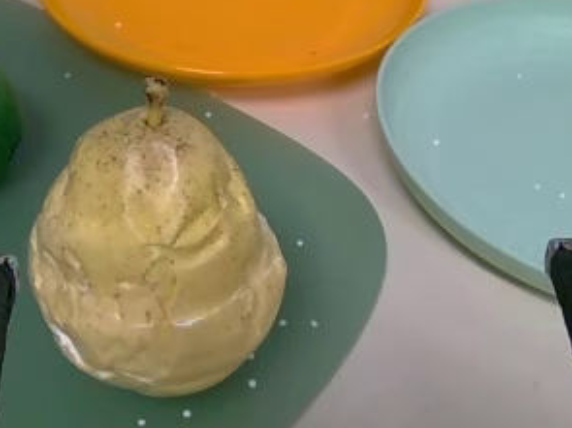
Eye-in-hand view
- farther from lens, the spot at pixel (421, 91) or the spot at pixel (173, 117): The spot at pixel (421, 91).
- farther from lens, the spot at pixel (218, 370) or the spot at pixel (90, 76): The spot at pixel (90, 76).
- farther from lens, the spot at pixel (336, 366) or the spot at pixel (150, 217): The spot at pixel (336, 366).
